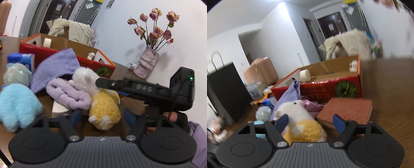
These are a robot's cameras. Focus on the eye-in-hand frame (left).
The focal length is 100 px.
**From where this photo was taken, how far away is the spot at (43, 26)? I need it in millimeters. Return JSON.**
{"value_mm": 3108}

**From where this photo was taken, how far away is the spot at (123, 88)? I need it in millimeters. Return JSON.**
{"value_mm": 139}

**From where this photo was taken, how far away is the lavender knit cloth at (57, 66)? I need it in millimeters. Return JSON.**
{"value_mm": 193}

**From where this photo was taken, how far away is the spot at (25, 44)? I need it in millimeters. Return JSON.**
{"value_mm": 182}

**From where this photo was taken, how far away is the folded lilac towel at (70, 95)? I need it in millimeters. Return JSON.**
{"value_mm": 160}

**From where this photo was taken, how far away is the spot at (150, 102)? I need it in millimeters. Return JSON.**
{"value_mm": 150}

